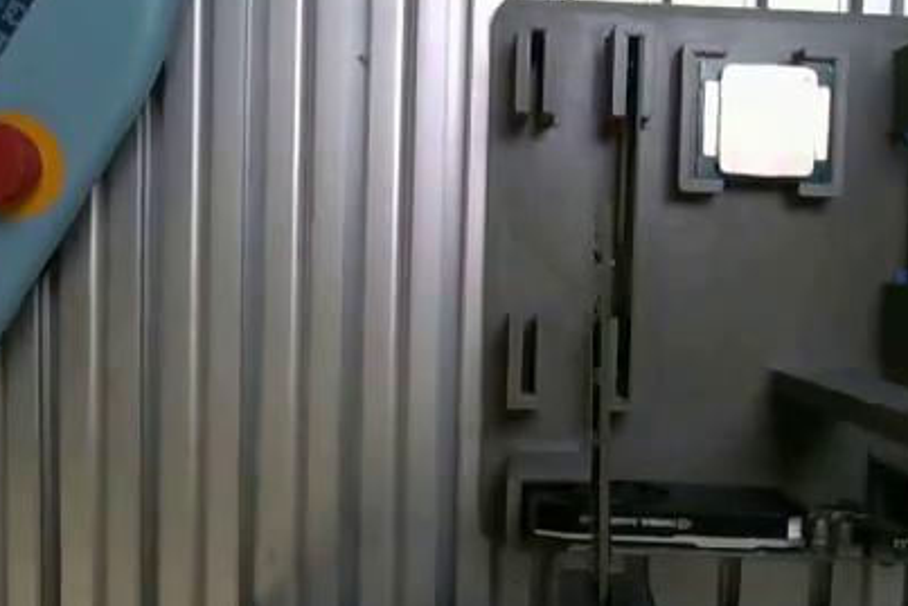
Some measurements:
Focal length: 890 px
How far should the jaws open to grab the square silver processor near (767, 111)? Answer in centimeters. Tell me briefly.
The square silver processor near (767, 111) is approximately 4.9 centimetres in width.

